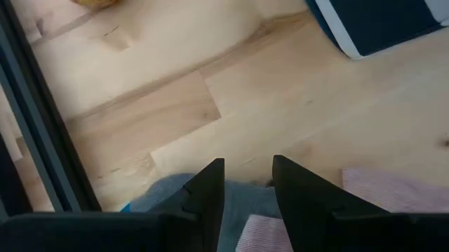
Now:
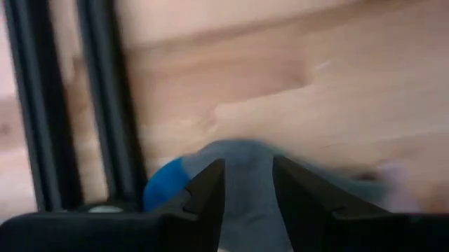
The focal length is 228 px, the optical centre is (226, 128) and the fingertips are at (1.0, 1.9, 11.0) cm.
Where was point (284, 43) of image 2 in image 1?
[191, 89]
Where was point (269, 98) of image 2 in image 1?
[190, 135]
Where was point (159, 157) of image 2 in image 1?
[114, 206]
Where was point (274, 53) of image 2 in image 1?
[186, 98]
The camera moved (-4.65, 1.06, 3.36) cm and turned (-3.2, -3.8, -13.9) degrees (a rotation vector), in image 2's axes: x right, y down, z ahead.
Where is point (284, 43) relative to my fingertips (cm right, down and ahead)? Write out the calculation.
Same point in image 1: (191, 89)
Lens distortion: small
With the camera's turn undone = (191, 89) rotated by (3.2, 3.8, 13.9) degrees = (218, 71)
Parallax in x = 218 - 284 = -66 px
Pixels from centre = 218 - 226 = -8 px
Depth = (focal length * move right - pixels from centre * move ahead) / parallax = (228 * (-4.65) - (-8) * 3.36) / (-66) = (-1060.2 - (-26.88)) / (-66) = -1033.32 / (-66) = 15.7 cm
Right of the camera = (x - centre x) * depth / focal length = (284 - 226) * 15.7 / 228 = 4.0 cm
Down from the camera = (y - centre y) * depth / focal length = (43 - 128) * 15.7 / 228 = -5.9 cm
From the fingertips = (right, down, depth) - fingertips = (4.0, -5.9, 15.7) - (1.0, 1.9, 11.0) = (3.0, -7.8, 4.7) cm
Is that point where the fingertips would close? no
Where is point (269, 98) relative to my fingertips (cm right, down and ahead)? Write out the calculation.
Same point in image 1: (190, 135)
Lens distortion: small
With the camera's turn undone = (190, 135) rotated by (3.2, 3.8, 13.9) degrees = (206, 115)
Parallax in x = 206 - 269 = -63 px
Pixels from centre = 206 - 226 = -20 px
Depth = (focal length * move right - pixels from centre * move ahead) / parallax = (228 * (-4.65) - (-20) * 3.36) / (-63) = (-1060.2 - (-67.2)) / (-63) = -993 / (-63) = 15.8 cm
Right of the camera = (x - centre x) * depth / focal length = (269 - 226) * 15.8 / 228 = 3.0 cm
Down from the camera = (y - centre y) * depth / focal length = (98 - 128) * 15.8 / 228 = -2.1 cm
From the fingertips = (right, down, depth) - fingertips = (3.0, -2.1, 15.8) - (1.0, 1.9, 11.0) = (2.0, -4.0, 4.8) cm
Is that point where the fingertips would close? no
